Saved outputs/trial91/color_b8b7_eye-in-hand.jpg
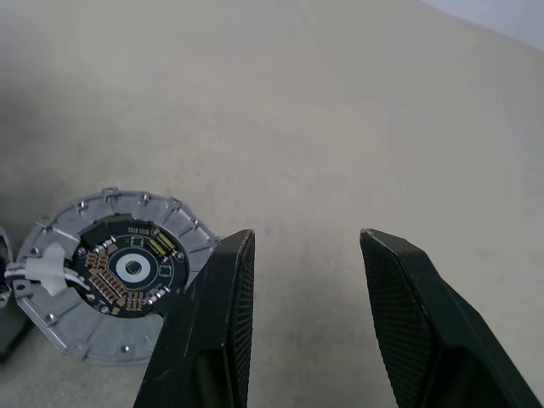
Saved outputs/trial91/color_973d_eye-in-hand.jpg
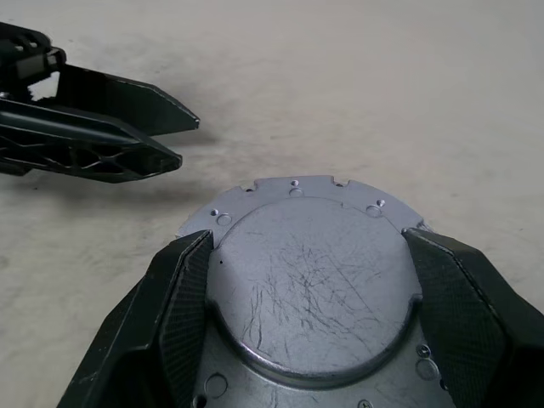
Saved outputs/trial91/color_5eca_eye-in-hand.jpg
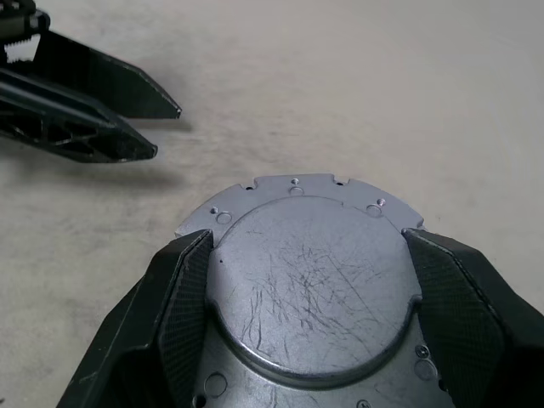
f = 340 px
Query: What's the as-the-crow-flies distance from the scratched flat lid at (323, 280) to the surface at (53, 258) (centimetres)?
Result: Best guess: 9.3 cm.
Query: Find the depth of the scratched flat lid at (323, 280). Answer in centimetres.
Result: About 9.3 cm from the camera.
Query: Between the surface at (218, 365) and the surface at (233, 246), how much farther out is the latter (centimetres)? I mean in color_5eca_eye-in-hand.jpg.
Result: The surface at (233, 246) sits 2.0 cm further back.
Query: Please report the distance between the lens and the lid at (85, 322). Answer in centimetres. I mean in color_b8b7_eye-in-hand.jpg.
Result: It's 12.5 cm away.
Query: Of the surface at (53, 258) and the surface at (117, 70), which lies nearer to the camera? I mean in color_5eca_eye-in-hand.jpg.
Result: The surface at (53, 258) is in front.
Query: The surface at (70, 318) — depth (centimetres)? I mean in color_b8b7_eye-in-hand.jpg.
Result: 12.4 cm or so.
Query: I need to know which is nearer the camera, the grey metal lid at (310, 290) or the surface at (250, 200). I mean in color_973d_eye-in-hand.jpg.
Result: the grey metal lid at (310, 290)
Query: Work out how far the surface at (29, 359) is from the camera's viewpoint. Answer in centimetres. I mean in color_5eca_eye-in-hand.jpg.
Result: That's 9.4 cm.
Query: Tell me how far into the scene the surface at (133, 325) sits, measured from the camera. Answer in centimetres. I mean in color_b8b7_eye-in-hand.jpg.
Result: 13.3 cm or so.
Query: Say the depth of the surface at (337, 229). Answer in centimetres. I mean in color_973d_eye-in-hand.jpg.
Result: The camera is 10.5 cm from the surface at (337, 229).
